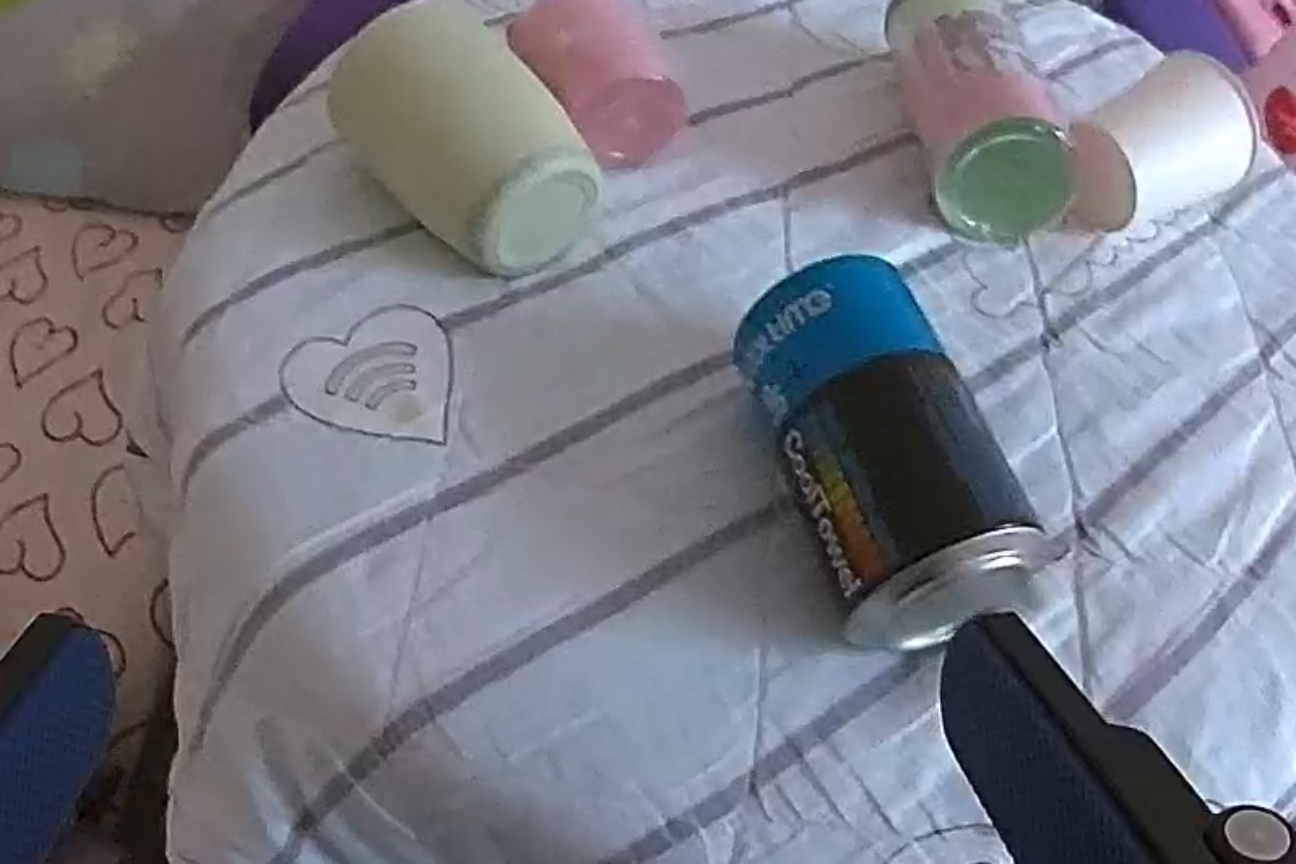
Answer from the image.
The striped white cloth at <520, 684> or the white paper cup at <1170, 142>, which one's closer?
striped white cloth
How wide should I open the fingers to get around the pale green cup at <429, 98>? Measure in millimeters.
71
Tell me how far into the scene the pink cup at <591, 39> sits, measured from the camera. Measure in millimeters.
419
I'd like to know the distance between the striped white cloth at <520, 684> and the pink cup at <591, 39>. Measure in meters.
0.269
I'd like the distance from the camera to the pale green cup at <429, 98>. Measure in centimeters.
37.7
